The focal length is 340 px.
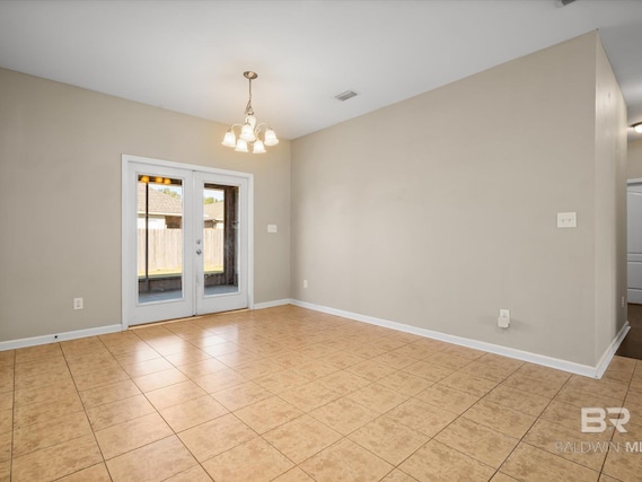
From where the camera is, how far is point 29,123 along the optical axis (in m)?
3.73

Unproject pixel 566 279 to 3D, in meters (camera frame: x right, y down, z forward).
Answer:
(2.16, 0.34, 2.89)

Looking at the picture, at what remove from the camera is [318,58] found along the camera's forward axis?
3270 mm

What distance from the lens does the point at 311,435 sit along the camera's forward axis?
2025mm

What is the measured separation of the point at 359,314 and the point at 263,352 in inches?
68.1

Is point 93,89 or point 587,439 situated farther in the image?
point 93,89

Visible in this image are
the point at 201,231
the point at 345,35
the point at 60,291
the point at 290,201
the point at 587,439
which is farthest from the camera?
the point at 290,201

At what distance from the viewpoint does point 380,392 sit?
2.57 metres

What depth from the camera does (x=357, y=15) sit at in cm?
264

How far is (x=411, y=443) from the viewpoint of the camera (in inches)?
75.8

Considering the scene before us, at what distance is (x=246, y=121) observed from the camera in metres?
3.53

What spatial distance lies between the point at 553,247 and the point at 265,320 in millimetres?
3612

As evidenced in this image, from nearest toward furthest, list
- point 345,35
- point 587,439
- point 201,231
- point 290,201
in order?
point 587,439 → point 345,35 → point 201,231 → point 290,201

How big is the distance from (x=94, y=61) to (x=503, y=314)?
4745mm

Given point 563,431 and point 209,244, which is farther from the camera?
point 209,244

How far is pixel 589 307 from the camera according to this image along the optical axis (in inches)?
109

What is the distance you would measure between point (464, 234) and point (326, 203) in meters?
2.32

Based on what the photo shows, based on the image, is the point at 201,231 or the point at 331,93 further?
the point at 201,231

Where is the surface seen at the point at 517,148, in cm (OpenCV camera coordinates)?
(189, -89, 318)

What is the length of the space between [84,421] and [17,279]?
2.34 meters

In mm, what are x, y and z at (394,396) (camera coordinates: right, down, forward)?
(548, 1157, 2490)

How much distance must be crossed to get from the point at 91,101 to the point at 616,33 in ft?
17.6

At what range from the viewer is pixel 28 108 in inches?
146
